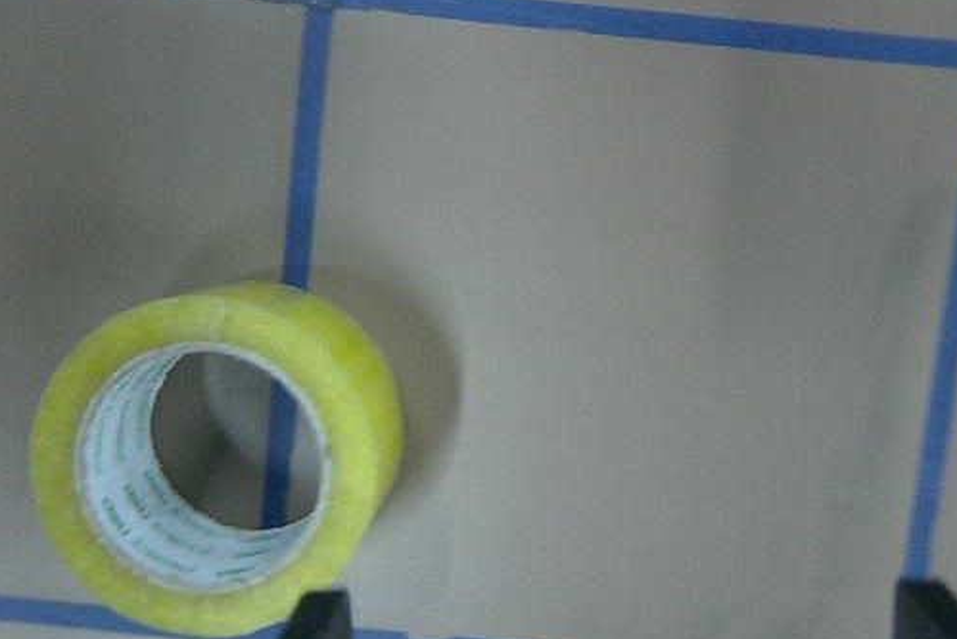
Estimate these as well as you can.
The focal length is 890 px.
Quick check: fingertips to the tape at (173, 568), along the approach axis, how far? Answer in a sentence.
The approach-axis offset between the TCP and the tape at (173, 568) is 0.134m.
how much to nudge the hand left or right for the tape at (173, 568)
Answer in a sentence.
The lateral move that lines the hand up with the tape at (173, 568) is 0.139m left.
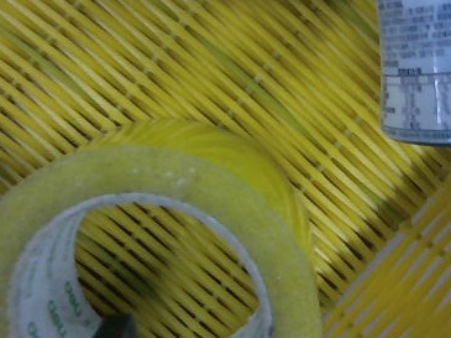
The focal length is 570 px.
Quick check: fingertips to the tape at (30, 317), along the approach axis, how far? Answer in a sentence.
The approach-axis offset between the TCP and the tape at (30, 317) is 0.024m.
how much to nudge the hand left or right for the tape at (30, 317)
Answer in a sentence.
The lateral move that lines the hand up with the tape at (30, 317) is 0.088m left.
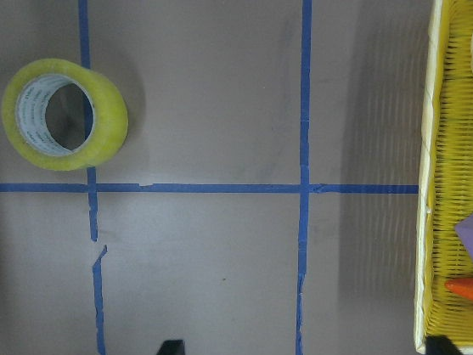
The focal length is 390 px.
Quick check: fingertips to the tape at (29, 92), along the approach axis, how far? Answer in a sentence.
The approach-axis offset between the TCP and the tape at (29, 92) is 0.260m.
how much to nudge the hand left or right for the tape at (29, 92)
Answer in a sentence.
The lateral move that lines the hand up with the tape at (29, 92) is 0.266m left.
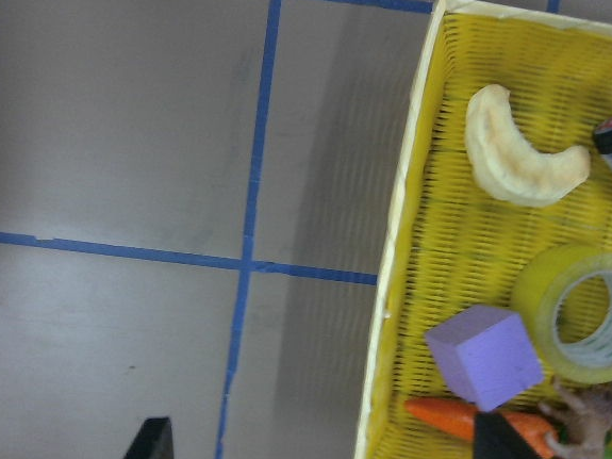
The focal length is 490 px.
Quick check: fingertips to the tape at (592, 359), along the approach axis, how far? Answer in a sentence.
The approach-axis offset between the TCP and the tape at (592, 359) is 0.256m.
how much to nudge the hand left or right for the tape at (592, 359)
Answer in a sentence.
The lateral move that lines the hand up with the tape at (592, 359) is 0.253m right.
